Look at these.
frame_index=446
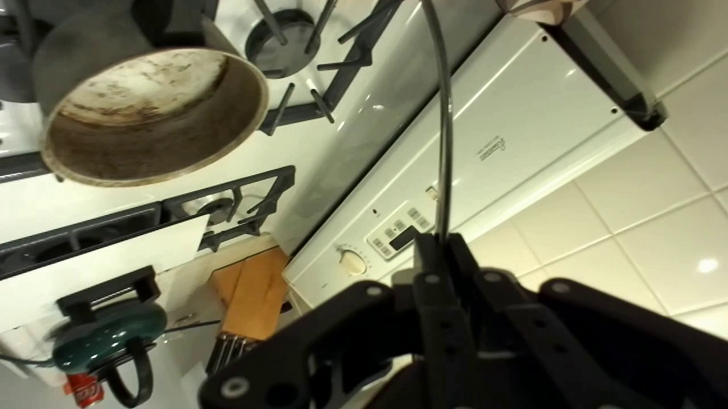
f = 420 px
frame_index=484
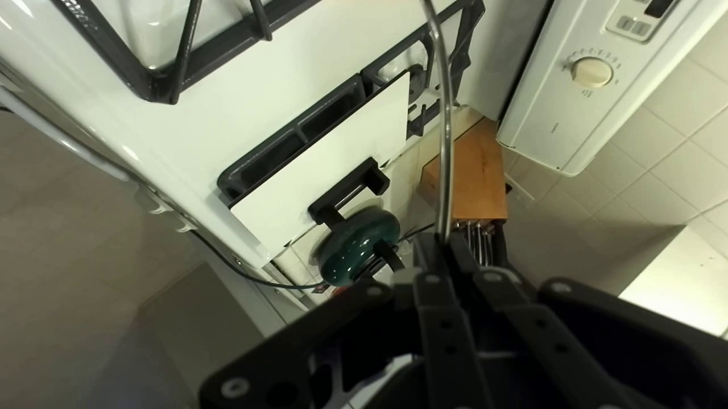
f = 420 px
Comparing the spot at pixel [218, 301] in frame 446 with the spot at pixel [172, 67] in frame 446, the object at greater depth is the spot at pixel [218, 301] in frame 446.
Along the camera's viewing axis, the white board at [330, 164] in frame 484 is 619 millimeters out.
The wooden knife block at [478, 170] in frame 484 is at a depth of 976 millimeters.
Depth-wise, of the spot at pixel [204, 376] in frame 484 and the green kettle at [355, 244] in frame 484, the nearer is the green kettle at [355, 244] in frame 484.
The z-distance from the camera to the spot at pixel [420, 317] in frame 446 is 102 millimeters.
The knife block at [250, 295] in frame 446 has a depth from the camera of 1044 millimeters.
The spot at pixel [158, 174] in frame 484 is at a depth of 434 millimeters.
